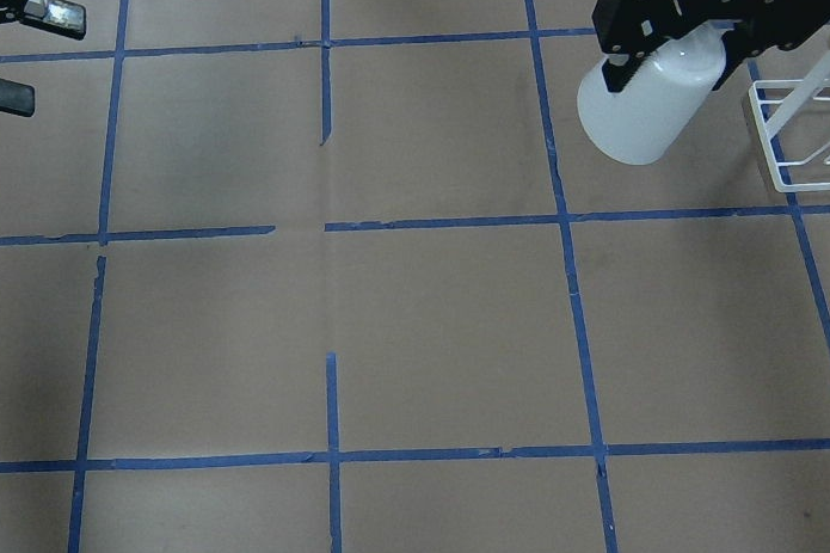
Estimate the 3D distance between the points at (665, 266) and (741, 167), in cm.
14.8
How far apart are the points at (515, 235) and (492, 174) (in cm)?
7.5
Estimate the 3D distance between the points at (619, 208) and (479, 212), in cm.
14.5
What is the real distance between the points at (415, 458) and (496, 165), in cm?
32.7
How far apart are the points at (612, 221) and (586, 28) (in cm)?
24.9
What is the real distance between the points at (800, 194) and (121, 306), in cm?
71.6
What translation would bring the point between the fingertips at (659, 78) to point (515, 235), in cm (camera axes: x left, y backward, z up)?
1.8, -31.7, -10.2
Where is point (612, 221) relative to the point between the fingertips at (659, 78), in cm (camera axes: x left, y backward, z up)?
-8.3, -31.7, -8.7
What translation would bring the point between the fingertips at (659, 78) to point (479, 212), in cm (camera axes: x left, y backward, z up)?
5.2, -32.8, -7.7
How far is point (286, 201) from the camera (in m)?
0.900
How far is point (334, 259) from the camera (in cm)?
86.6
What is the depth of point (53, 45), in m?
0.999
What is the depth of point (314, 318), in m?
0.841
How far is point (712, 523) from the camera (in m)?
0.745
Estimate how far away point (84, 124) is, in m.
0.952
